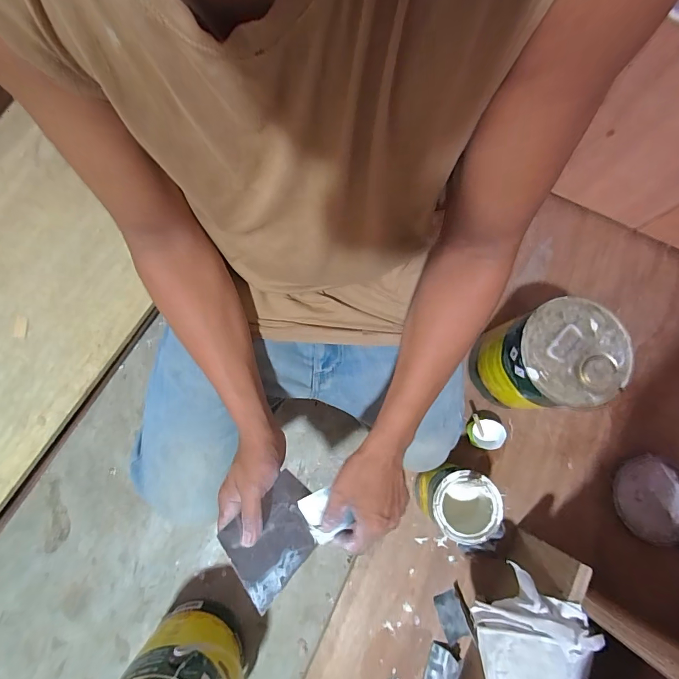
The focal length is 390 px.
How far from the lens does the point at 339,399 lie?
542mm

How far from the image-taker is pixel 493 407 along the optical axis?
2.455 feet

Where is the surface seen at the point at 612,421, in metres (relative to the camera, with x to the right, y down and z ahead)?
(0.518, 0.156, 0.757)

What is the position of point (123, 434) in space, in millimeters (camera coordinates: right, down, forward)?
(-413, 181, 725)

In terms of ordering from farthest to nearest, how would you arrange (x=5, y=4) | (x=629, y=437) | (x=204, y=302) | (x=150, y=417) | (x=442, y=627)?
(x=629, y=437) → (x=442, y=627) → (x=150, y=417) → (x=204, y=302) → (x=5, y=4)

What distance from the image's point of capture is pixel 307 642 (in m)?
0.674

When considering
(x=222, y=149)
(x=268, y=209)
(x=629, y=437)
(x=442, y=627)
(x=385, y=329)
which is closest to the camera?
(x=222, y=149)

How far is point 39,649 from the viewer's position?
644 millimetres

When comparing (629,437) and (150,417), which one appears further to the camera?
(629,437)

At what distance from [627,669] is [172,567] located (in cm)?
72.1

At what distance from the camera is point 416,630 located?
2.211ft

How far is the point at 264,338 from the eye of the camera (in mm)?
476

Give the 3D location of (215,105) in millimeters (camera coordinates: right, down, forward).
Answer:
(-77, -145, 241)

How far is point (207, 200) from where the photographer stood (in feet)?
1.111

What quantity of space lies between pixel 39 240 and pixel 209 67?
71.1 centimetres

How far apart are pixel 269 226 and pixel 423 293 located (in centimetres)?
16.6

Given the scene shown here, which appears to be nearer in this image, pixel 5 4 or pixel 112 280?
pixel 5 4

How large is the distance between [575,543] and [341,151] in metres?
0.791

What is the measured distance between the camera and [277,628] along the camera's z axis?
67.7 centimetres

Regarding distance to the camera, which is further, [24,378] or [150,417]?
[24,378]

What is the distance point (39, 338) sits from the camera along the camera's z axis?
2.271 ft

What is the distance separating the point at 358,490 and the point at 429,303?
8.09 inches

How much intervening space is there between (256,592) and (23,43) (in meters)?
0.458
